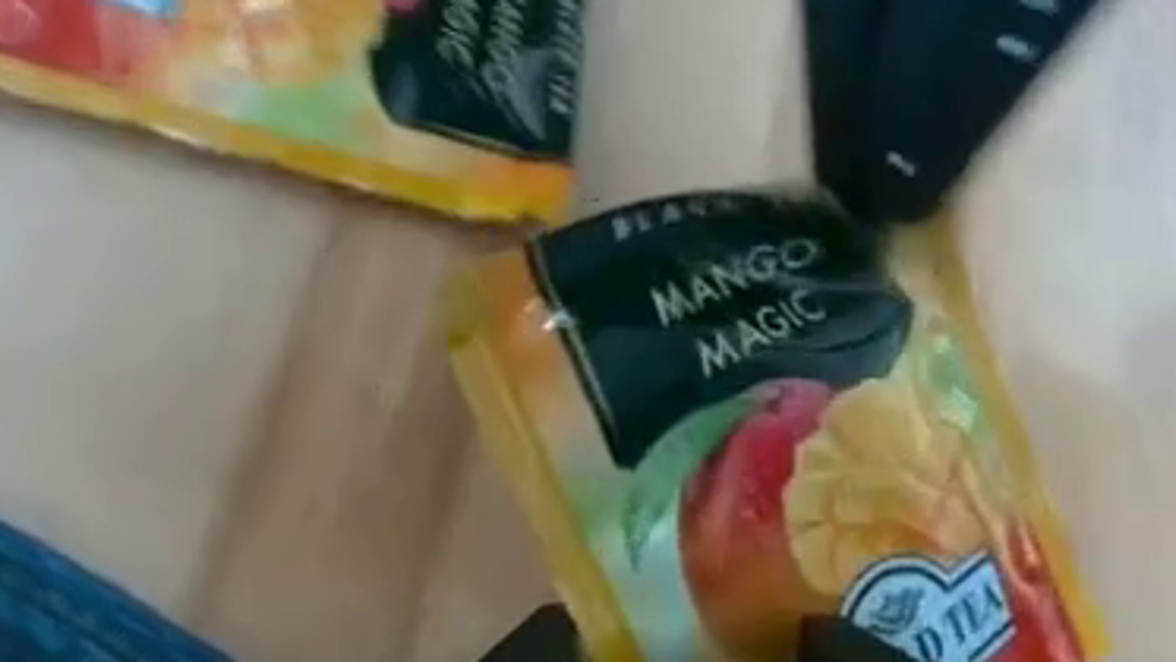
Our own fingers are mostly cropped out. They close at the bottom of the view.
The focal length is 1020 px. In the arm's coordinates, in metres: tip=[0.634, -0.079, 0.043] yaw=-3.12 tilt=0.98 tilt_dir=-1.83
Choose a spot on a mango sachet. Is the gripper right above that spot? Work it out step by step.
Mango sachet: pixel (774, 515)
Spot straight below the gripper: (702, 654)
Offset right in the picture ≈ 0.003 m
Offset up in the picture ≈ 0.011 m
Picture right, in the arm's axes = (cos(yaw), sin(yaw)) = (cos(-3.12), sin(-3.12)) = (-1.000, -0.022)
Picture up, in the arm's axes = (-sin(yaw), cos(yaw)) = (0.022, -1.000)
Move = offset right × picture right + offset up × picture up = 0.003 × (-1.000, -0.022) + 0.011 × (0.022, -1.000) = (-0.003, -0.011) m
Target = tip + move = (0.634, -0.079) + (-0.003, -0.011) = (0.631, -0.090) m
Length of the move = √((-0.003)² + (-0.011)²) = 0.011 m
Lined up (within 0.02 m)? 0.011 < 0.02, so yes
